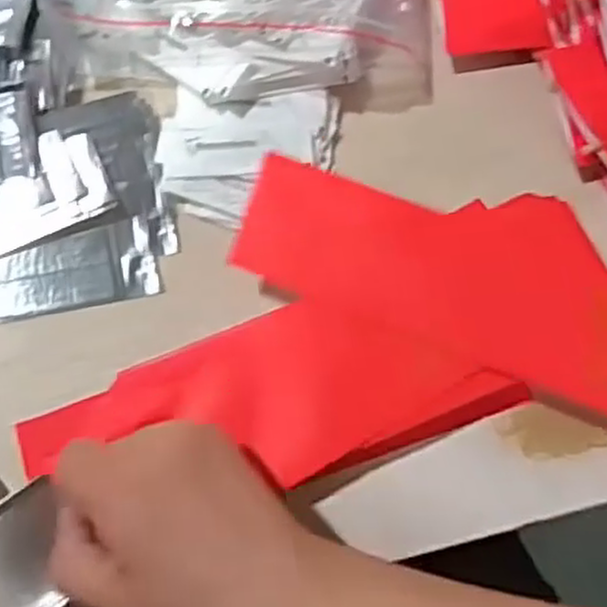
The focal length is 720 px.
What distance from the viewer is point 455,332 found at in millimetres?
426

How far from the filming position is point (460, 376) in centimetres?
42.8

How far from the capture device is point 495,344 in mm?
434

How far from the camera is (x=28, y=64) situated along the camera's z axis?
405 millimetres

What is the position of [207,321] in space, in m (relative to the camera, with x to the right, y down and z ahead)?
(-0.057, 0.009, 0.432)

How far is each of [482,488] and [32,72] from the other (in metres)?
0.348

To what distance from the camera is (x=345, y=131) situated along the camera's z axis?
469mm

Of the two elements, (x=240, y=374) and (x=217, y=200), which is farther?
(x=217, y=200)

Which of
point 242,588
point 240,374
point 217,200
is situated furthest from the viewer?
point 217,200

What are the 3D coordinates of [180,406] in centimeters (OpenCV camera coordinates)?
(-6.4, 5.0, 38.2)

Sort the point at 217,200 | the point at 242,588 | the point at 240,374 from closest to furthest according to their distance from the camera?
the point at 242,588 → the point at 240,374 → the point at 217,200

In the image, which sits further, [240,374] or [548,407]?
[548,407]

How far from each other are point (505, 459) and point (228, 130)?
9.31 inches

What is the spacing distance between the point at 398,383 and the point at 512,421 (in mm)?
77

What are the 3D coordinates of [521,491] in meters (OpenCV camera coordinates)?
(0.109, 0.091, 0.452)

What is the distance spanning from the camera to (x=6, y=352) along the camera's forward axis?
0.400 m

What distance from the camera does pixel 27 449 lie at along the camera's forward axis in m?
0.391

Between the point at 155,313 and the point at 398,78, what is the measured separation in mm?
227

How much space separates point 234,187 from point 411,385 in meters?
0.145

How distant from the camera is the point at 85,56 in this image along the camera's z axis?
0.434 m

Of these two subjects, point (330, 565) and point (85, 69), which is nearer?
point (330, 565)

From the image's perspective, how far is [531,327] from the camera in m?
0.440

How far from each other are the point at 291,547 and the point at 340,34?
277mm
